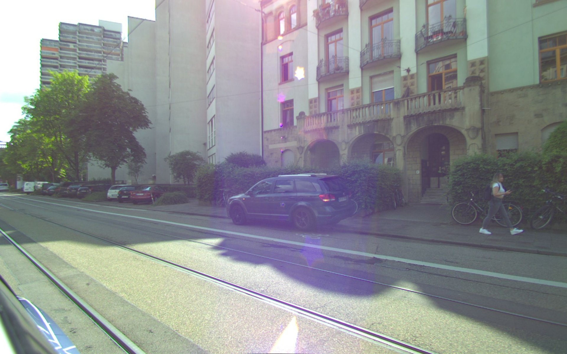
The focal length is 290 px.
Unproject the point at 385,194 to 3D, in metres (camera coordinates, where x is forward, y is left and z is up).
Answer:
(12.70, -4.60, -0.78)

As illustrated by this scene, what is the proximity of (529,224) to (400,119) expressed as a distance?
24.8 ft

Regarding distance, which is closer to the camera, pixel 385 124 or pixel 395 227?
pixel 395 227

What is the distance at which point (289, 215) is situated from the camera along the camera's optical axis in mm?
8989

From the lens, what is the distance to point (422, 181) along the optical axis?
15397mm

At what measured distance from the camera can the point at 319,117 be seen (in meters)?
17.5

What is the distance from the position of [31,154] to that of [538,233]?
5697 centimetres

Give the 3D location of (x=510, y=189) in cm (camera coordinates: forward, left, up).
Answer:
(754, -592, -34)

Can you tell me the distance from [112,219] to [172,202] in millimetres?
8104

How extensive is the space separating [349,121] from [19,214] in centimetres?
1811

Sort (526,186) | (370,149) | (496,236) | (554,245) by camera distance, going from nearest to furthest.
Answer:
(554,245) → (496,236) → (526,186) → (370,149)

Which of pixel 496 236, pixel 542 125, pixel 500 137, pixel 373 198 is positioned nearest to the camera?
pixel 496 236

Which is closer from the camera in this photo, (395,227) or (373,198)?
(395,227)

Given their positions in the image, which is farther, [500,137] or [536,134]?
[500,137]

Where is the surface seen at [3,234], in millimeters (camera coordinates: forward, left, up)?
(8992, 8409, -1734)

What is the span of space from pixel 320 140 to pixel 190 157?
68.0ft

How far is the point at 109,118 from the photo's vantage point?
28.1 m

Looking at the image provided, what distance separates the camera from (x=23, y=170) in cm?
6376

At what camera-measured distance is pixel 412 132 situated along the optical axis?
1405 cm

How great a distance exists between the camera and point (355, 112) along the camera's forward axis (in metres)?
17.6

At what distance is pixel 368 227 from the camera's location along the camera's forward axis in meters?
9.32

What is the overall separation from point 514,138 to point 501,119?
0.98m

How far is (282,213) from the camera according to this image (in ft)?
30.0
